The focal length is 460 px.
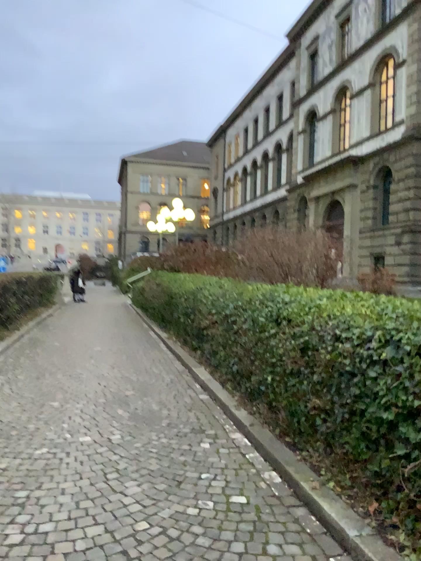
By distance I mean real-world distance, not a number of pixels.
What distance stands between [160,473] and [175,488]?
0.26 m

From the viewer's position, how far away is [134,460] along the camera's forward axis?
348 centimetres

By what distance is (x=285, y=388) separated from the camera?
4074 millimetres

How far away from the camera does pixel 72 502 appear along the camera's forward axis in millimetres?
2873

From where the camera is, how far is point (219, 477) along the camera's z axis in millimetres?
3213

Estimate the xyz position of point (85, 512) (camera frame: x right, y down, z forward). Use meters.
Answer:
(-0.73, 1.41, 2.75)

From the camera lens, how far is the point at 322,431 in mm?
3379

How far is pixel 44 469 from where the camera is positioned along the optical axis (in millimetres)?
3348

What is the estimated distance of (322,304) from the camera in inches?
160

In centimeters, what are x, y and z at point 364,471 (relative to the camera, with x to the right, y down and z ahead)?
(96, 122, 288)

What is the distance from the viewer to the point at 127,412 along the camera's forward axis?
182 inches

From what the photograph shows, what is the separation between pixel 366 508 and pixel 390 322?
1141 millimetres

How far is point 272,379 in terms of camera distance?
439 cm

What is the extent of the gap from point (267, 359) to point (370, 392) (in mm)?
1666

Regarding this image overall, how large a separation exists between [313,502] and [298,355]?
1.30 m

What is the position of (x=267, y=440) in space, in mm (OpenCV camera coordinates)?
(469, 1347, 3762)
